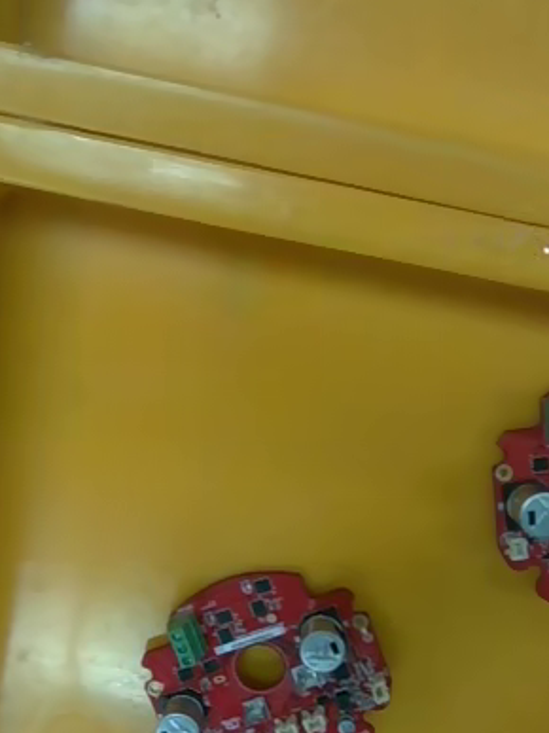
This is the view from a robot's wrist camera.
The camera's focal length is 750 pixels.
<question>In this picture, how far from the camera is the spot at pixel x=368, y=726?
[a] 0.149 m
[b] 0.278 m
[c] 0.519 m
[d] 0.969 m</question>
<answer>b</answer>
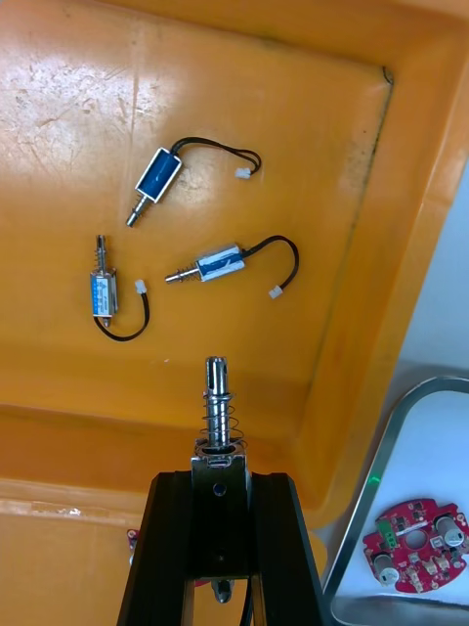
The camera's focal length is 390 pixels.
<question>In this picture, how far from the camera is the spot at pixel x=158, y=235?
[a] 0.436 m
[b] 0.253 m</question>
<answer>b</answer>
